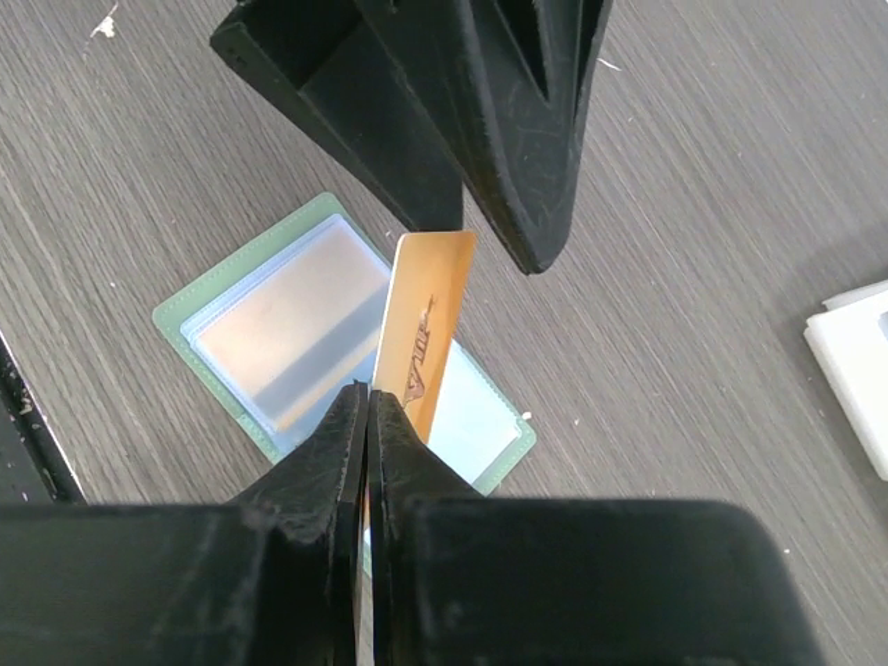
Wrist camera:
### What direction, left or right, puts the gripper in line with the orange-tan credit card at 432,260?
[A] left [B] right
B

